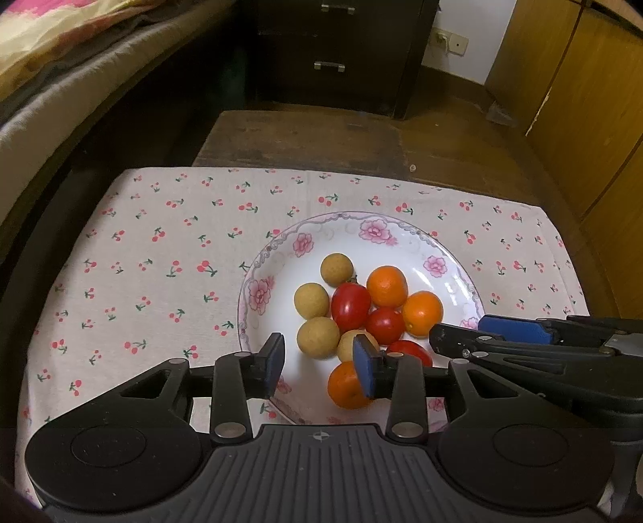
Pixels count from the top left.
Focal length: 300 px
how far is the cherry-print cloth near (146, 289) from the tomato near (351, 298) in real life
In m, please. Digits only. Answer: 0.176
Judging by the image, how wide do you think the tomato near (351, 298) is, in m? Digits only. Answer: 0.029
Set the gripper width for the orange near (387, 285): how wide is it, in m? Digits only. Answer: 0.031
